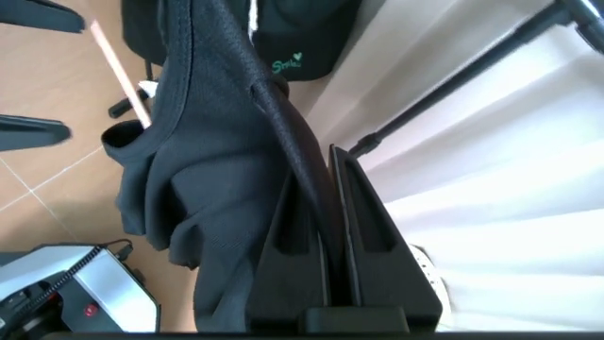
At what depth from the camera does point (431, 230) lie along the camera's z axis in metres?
1.031

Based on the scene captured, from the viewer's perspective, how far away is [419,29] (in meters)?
0.625

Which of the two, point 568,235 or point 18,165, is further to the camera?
point 18,165

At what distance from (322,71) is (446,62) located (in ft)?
1.184

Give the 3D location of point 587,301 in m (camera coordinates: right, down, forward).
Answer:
(0.735, 0.335, 0.776)

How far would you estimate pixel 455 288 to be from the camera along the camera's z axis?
3.902ft

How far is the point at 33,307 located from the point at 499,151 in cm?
119.4

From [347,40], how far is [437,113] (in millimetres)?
289

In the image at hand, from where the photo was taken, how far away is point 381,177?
107.3 centimetres

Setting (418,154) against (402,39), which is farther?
(418,154)

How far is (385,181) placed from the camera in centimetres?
106.8

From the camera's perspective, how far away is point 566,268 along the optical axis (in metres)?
0.750

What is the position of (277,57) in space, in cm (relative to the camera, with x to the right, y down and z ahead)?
(-5.7, -28.3, 75.8)

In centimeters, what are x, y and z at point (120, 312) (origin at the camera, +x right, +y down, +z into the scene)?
(-50.8, 39.7, 84.6)

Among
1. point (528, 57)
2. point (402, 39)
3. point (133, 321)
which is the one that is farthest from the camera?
point (133, 321)

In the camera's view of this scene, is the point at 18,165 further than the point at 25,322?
Yes

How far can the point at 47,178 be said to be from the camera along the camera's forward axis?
1.058 m

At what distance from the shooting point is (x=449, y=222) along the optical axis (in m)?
0.931

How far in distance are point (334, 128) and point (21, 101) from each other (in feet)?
3.751

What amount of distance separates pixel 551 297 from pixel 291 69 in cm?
97.1

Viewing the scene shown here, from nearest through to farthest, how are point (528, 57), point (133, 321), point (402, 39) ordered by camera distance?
point (528, 57)
point (402, 39)
point (133, 321)

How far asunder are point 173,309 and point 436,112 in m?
1.077

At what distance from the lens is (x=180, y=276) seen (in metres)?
1.135
